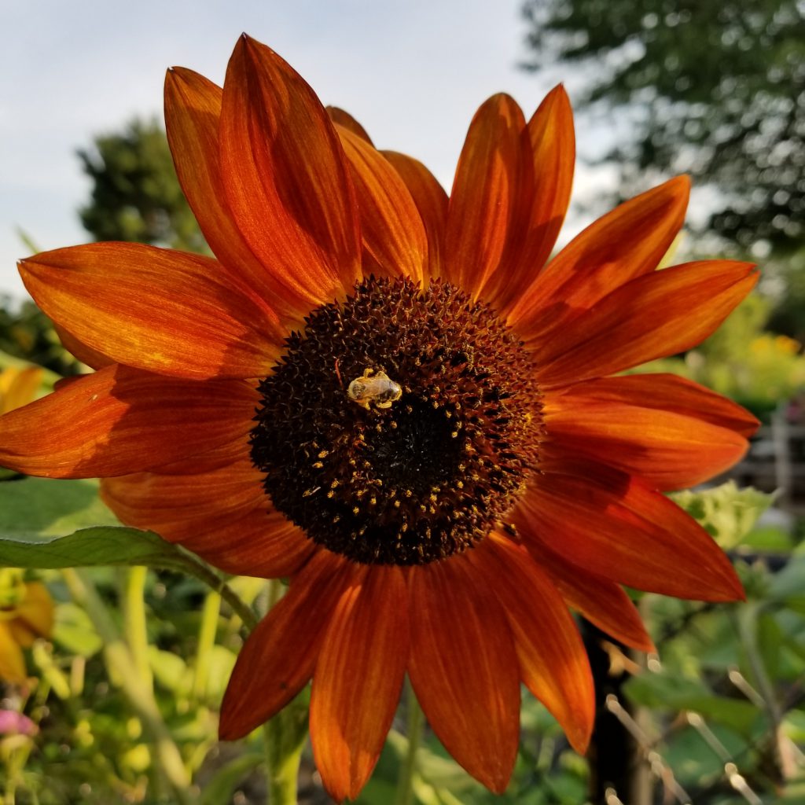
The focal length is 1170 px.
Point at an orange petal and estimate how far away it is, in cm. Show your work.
Position in the image: (288, 175)
Opposite edges: (244, 35), (326, 301)
Size in pixels = sqrt((326 - 244)^2 + (301 - 35)^2) = 278 px
Actual size: about 5.2 cm
Depth = focal length * actual size / size in pixels = 1170 * 5.2 / 278 = 21.9 cm
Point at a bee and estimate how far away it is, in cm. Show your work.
Position in the image: (374, 390)
Opposite edges: (347, 388), (402, 391)
Size in pixels = sqrt((402 - 347)^2 + (391 - 388)^2) = 55 px
Actual size: about 1.1 cm
Depth = focal length * actual size / size in pixels = 1170 * 1.1 / 55 = 23.4 cm
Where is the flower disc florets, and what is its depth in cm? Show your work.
Position in the image: (406, 437)
Opposite edges: (292, 519), (505, 326)
Size in pixels = sqrt((505 - 292)^2 + (519 - 326)^2) = 287 px
Actual size: about 6.1 cm
Depth = focal length * actual size / size in pixels = 1170 * 6.1 / 287 = 24.9 cm
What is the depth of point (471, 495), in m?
0.26
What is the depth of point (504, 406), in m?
0.26
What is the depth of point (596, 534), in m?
0.25
